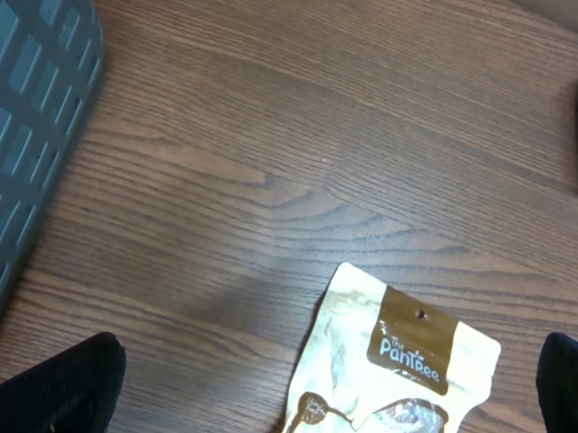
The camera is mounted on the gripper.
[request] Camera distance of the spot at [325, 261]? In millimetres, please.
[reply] Approx. 314 millimetres.
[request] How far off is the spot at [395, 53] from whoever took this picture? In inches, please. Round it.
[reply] Approx. 14 inches.
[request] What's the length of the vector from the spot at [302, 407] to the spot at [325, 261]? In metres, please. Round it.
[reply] Approx. 0.11 metres.
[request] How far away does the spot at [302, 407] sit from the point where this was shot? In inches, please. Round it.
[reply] Approx. 11 inches.
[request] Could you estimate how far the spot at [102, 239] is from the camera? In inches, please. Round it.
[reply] Approx. 12 inches.
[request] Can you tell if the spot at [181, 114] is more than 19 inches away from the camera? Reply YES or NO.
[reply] NO.
